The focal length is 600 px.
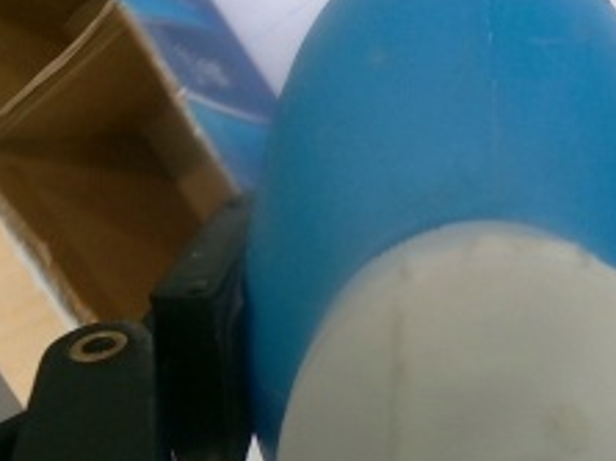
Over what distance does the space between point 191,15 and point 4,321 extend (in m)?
0.302

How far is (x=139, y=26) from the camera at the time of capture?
0.832 ft

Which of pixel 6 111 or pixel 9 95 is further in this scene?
pixel 9 95

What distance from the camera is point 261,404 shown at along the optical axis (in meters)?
0.081

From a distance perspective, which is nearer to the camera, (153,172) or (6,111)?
(6,111)

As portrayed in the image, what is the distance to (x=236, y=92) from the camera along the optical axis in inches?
12.72

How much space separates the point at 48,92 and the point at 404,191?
0.262m

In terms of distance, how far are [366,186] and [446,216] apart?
10mm

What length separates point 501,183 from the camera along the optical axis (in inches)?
2.58

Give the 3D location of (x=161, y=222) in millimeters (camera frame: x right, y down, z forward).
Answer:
(-87, -6, 380)

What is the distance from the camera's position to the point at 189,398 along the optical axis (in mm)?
79

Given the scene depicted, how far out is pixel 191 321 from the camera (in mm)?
76

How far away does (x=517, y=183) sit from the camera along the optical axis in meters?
0.065

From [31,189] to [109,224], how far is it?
0.153 feet

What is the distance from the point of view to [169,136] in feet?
1.383

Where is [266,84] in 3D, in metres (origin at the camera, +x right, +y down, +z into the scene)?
(-0.027, -0.099, 0.407)

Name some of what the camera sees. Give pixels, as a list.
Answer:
- white cap [509,393]
